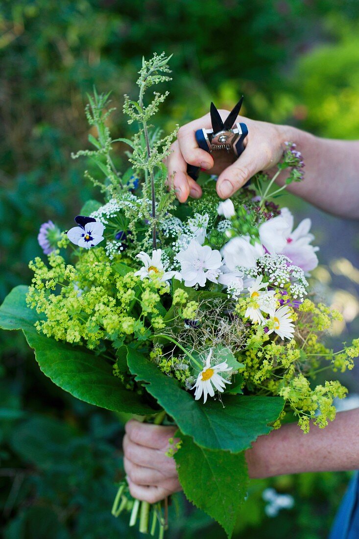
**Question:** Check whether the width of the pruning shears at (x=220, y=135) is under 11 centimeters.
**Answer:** Yes

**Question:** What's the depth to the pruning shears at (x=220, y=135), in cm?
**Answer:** 65.0 centimeters

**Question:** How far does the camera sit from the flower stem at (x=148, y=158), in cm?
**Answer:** 58.4 centimeters

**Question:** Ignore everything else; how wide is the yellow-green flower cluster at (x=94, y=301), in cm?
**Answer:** 12.4 centimeters

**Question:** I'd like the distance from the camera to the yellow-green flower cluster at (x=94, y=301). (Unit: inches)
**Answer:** 23.2 inches

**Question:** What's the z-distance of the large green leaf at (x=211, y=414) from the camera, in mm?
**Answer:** 577 millimeters

